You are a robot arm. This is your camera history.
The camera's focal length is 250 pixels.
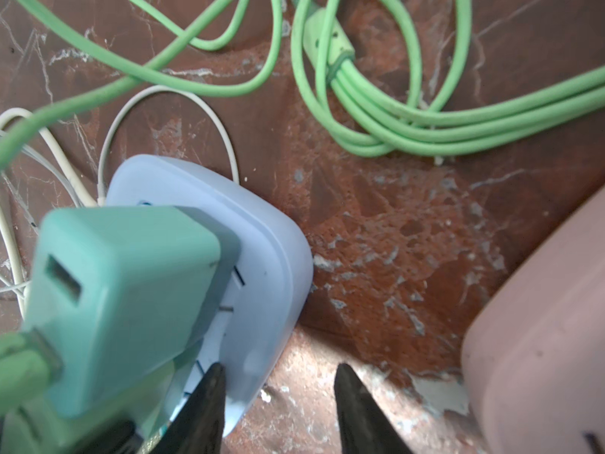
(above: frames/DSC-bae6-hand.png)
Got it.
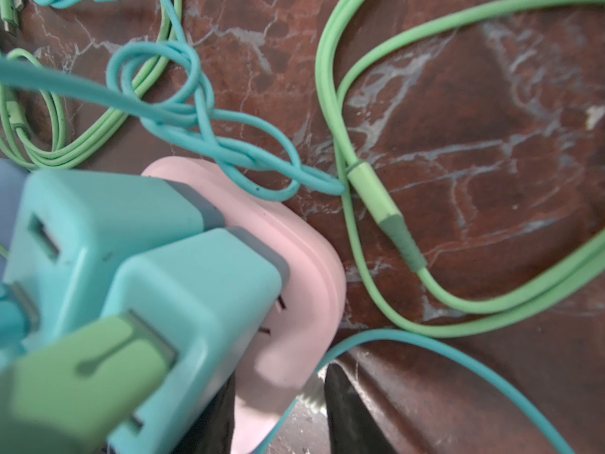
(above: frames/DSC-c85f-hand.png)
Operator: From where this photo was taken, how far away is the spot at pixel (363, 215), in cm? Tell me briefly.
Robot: The spot at pixel (363, 215) sits 10.7 centimetres from the camera.
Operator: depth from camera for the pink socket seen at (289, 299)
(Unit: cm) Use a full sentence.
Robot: Relative to the camera, the pink socket seen at (289, 299) sits at a depth of 8.9 centimetres.
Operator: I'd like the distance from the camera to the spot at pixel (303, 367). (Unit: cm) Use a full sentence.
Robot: As far as I can tell, the spot at pixel (303, 367) is 9.0 centimetres from the camera.
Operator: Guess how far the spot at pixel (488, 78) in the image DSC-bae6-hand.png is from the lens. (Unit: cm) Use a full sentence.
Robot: The camera's distance to the spot at pixel (488, 78) in the image DSC-bae6-hand.png comes out to 8.8 centimetres.
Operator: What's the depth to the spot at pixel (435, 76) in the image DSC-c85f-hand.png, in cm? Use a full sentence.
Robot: The range from the camera to the spot at pixel (435, 76) in the image DSC-c85f-hand.png is 9.7 centimetres.
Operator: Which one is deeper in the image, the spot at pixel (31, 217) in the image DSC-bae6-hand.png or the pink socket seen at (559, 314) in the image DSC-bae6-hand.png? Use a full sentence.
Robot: Depth comparison of the pink socket seen at (559, 314) in the image DSC-bae6-hand.png and the spot at pixel (31, 217) in the image DSC-bae6-hand.png: the farther is the spot at pixel (31, 217) in the image DSC-bae6-hand.png.
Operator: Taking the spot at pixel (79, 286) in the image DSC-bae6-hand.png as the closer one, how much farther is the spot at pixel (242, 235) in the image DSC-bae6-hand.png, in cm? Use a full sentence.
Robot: The spot at pixel (242, 235) in the image DSC-bae6-hand.png is more remote from the camera than the spot at pixel (79, 286) in the image DSC-bae6-hand.png by 3.8 centimetres.
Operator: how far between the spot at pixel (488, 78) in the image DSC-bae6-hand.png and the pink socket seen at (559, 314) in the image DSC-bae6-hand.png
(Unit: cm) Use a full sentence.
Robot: The pink socket seen at (559, 314) in the image DSC-bae6-hand.png lies at a distance from the spot at pixel (488, 78) in the image DSC-bae6-hand.png of about 6.7 centimetres.
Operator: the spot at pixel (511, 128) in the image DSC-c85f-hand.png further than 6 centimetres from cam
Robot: yes
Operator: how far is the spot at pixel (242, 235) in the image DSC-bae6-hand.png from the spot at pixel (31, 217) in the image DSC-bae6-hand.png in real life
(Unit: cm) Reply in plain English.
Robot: Straight-line distance, the spot at pixel (31, 217) in the image DSC-bae6-hand.png to the spot at pixel (242, 235) in the image DSC-bae6-hand.png: 24.2 centimetres.
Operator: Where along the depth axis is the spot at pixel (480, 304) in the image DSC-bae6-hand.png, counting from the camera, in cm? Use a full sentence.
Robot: The camera is separated from the spot at pixel (480, 304) in the image DSC-bae6-hand.png by 9.3 centimetres.
